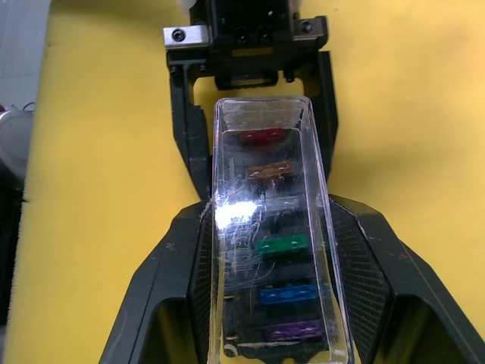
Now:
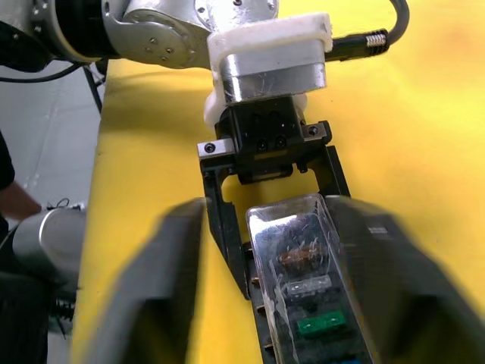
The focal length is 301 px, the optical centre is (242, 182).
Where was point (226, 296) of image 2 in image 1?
hidden
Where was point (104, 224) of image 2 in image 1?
[55, 130]
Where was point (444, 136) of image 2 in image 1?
[456, 65]
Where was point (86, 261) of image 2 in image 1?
[33, 170]
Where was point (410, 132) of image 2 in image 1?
[419, 56]
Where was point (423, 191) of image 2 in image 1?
[420, 125]
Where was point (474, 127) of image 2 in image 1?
out of view
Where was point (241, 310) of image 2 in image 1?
hidden
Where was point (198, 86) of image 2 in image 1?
out of view
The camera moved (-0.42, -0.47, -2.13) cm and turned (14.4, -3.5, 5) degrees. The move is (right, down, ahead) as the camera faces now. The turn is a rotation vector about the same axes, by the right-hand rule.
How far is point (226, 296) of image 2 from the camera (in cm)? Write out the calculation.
Match in image 1: hidden, so can't triangulate
Estimated depth ≈ 15.2 cm
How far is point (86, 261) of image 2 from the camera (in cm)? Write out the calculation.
Match in image 1: (33, 170)
Lens distortion: small
Corrected for the turn = (33, 170) rotated by (-14.4, 3.5, -5) degrees = (57, 263)
Shift in x = 57 - 86 = -29 px
Pixels from centre = 57 - 242 = -185 px
Depth = (focal length × move right - pixels from centre × move ahead) / shift = (301 × (-0.42) - (-185) × (-2.13)) / (-29) = (-126.42 - 394.05) / (-29) = -520.47 / (-29) = 17.9 cm
